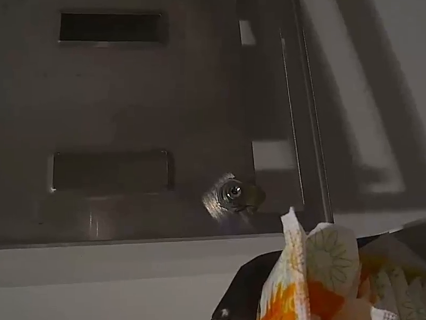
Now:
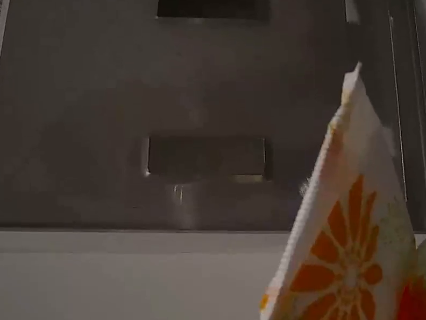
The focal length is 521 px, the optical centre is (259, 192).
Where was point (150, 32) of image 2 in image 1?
[53, 55]
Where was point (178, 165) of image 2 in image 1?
[83, 181]
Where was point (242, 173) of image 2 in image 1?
[146, 186]
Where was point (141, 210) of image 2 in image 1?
[47, 226]
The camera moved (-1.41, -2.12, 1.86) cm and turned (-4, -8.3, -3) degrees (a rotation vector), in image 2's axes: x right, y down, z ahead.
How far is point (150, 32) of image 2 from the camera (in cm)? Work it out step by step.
Same point in image 1: (53, 55)
Lens distortion: too large to triangulate
Depth ≈ 38.9 cm
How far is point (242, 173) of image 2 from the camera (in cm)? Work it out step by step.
Same point in image 1: (146, 186)
Lens distortion: small
Without the rotation = (146, 186) rotated by (4, 8.3, 3) degrees = (224, 146)
Disparity in y = 146 - 173 = -27 px
Pixels from centre = 146 - 192 = -46 px
Depth = (focal length × move down - pixels from centre × move ahead) / disparity = (521 × (-2.12) - (-46) × 1.86) / (-27) = (-1104.52 - (-85.56)) / (-27) = -1018.96 / (-27) = 37.7 cm
